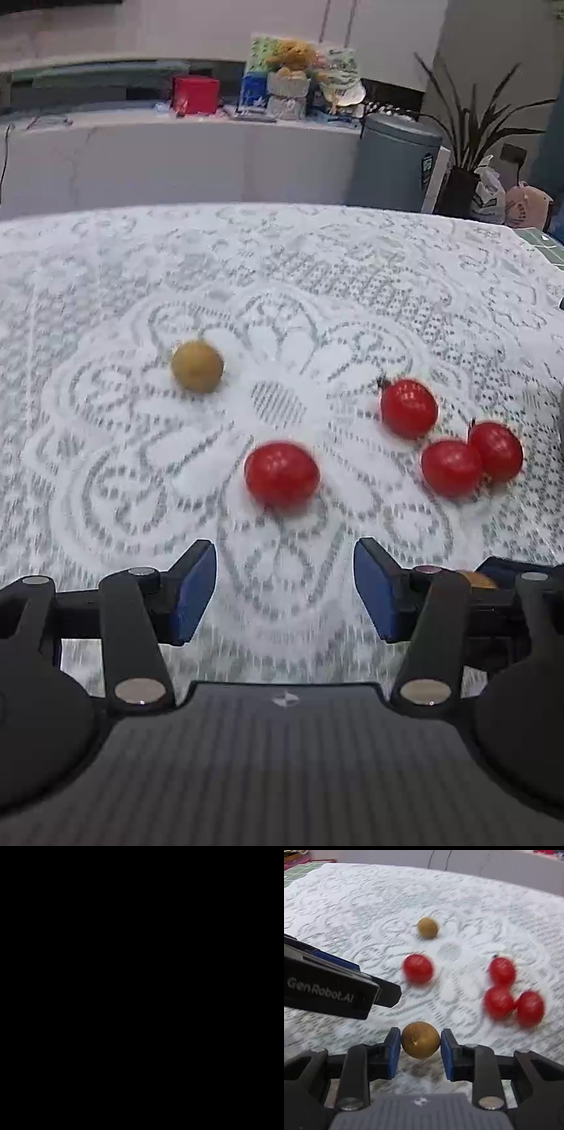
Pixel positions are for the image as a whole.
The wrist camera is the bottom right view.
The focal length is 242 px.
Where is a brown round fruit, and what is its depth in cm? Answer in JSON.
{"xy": [421, 1039], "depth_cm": 14.1}
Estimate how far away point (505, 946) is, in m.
0.296
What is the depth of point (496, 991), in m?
0.208
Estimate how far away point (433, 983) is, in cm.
24.6
